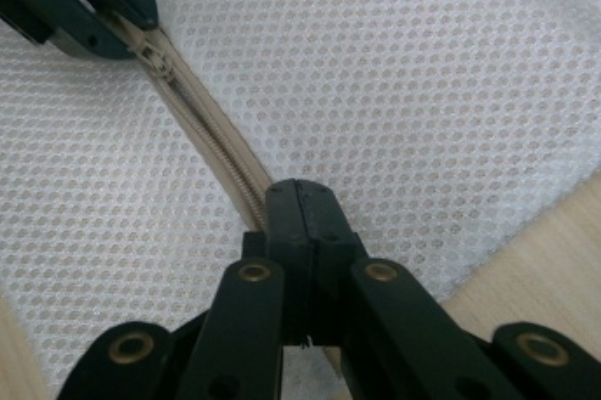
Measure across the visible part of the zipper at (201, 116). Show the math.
Physical span ≈ 1.3 cm
Edges: (183, 129), (216, 107)
Span in the image = √((216 - 183)² + (129 - 107)²) = 40 px
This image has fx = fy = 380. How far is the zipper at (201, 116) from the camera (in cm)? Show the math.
Distance = focal length × physical span / span in the image = 380 × 1.3 / 40 = 12.3 cm
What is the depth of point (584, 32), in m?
0.111
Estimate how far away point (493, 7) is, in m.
0.116
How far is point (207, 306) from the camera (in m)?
0.108
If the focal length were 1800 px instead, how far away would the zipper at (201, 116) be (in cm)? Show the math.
Distance = focal length × physical span / span in the image = 1800 × 1.3 / 40 = 58.5 cm
